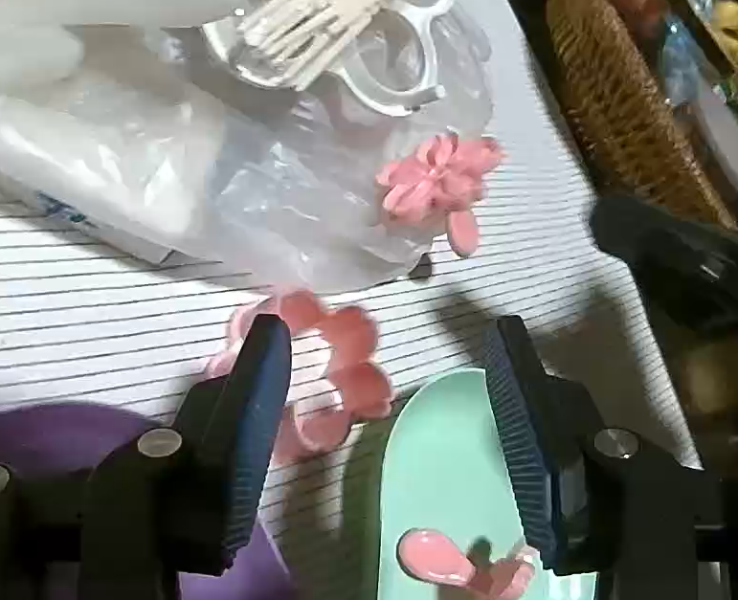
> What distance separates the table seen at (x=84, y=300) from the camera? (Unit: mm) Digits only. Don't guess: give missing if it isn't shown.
159
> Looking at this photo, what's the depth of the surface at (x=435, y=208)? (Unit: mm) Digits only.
200
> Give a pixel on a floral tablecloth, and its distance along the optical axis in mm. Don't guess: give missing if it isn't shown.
missing
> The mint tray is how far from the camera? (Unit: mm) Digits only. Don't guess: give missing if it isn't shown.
210
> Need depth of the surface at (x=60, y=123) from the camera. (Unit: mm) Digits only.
135
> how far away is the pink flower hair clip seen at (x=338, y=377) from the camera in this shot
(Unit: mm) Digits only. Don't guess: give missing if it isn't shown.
201
